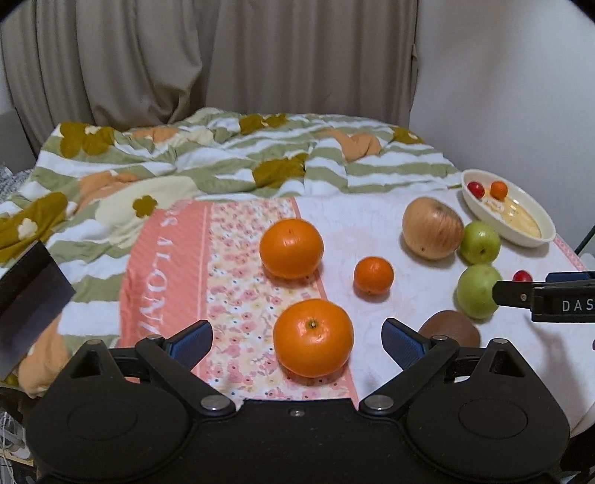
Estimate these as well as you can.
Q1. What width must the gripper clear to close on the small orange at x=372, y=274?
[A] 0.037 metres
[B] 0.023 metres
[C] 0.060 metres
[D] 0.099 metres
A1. [A]

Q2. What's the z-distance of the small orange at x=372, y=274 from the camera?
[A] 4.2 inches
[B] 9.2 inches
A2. [B]

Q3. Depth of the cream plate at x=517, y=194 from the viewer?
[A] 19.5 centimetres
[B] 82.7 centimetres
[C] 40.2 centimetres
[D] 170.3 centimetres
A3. [C]

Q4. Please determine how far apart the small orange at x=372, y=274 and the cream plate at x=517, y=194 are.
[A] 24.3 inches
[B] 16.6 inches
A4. [B]

